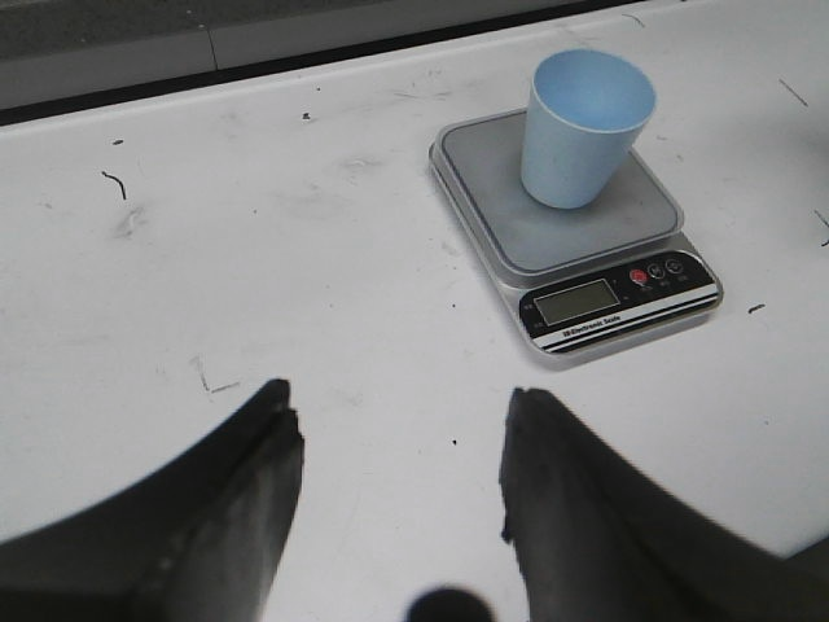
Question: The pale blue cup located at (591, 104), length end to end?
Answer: Tip to tip, the pale blue cup located at (591, 104) measures about 3.9 inches.

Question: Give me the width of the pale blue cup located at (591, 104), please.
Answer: The physical width of the pale blue cup located at (591, 104) comes out to 2.6 inches.

